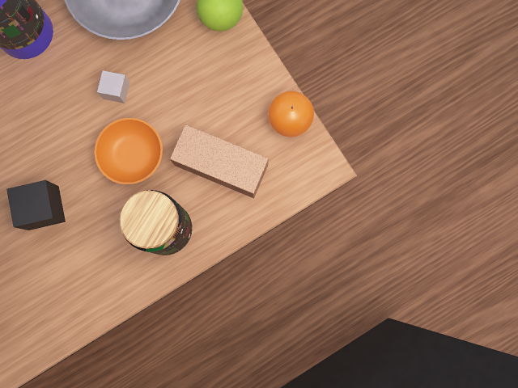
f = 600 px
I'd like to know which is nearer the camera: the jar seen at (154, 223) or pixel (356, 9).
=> The jar seen at (154, 223).
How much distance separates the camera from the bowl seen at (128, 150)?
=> 90.5 centimetres.
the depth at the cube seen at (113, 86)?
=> 88.8 centimetres.
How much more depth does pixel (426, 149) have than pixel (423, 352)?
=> 54.3 centimetres.
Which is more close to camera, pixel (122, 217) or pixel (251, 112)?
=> Pixel (122, 217).
